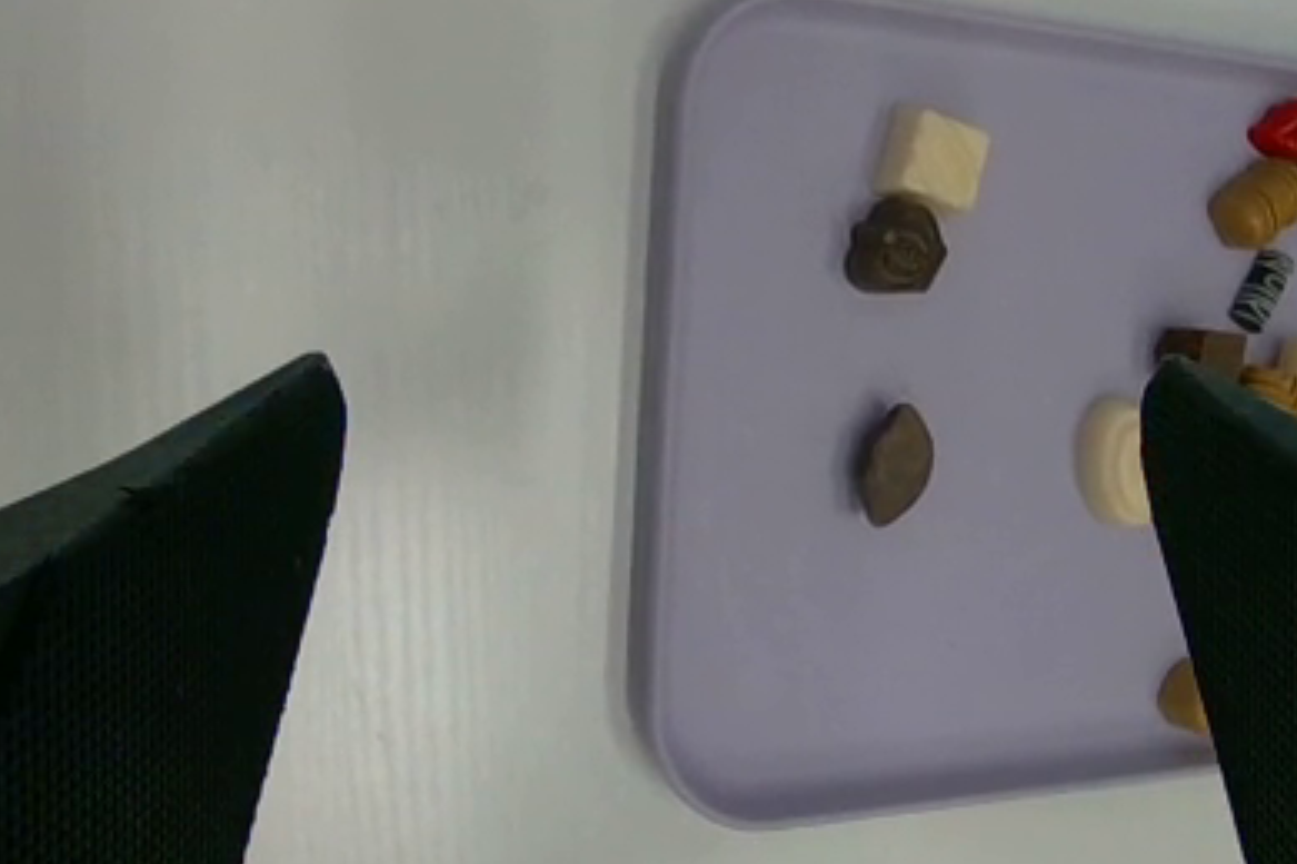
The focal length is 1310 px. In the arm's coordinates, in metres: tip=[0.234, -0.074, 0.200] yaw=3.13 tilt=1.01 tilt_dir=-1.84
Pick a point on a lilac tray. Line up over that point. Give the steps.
Lilac tray: pixel (838, 665)
Going straight down, the gripper lands at: (453, 367)
Error right in the image: about 0.106 m
Error up in the image: about -0.081 m
Image right, in the arm's axes = (cos(yaw), sin(yaw)) = (cos(3.13), sin(3.13)) = (-1.000, 0.012)
Image up, in the arm's axes = (-sin(yaw), cos(yaw)) = (-0.012, -1.000)
Move = error right * image right + error up * image up = 0.106 * (-1.000, 0.012) + (-0.081) * (-0.012, -1.000) = (-0.105, 0.082) m
Goal = tip + move = (0.234, -0.074) + (-0.105, 0.082) = (0.129, 0.008) m
Length of the move = sqrt((-0.105)^2 + 0.082^2) = 0.133 m
Already lined up (within 0.02 m)? 0.133 >= 0.02, so no
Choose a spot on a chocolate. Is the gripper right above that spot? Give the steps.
Chocolate: pixel (895, 245)
Going straight down, the gripper lands at: (453, 367)
Error right in the image: about 0.113 m
Error up in the image: about 0.032 m
Image right, in the arm's axes = (cos(yaw), sin(yaw)) = (cos(3.13), sin(3.13)) = (-1.000, 0.012)
Image up, in the arm's axes = (-sin(yaw), cos(yaw)) = (-0.012, -1.000)
Move = error right * image right + error up * image up = 0.113 * (-1.000, 0.012) + 0.032 * (-0.012, -1.000) = (-0.113, -0.031) m
Goal = tip + move = (0.234, -0.074) + (-0.113, -0.031) = (0.121, -0.105) m
Length of the move = sqrt((-0.113)^2 + (-0.031)^2) = 0.117 m
Lined up (within 0.02 m)? 0.117 >= 0.02, so no
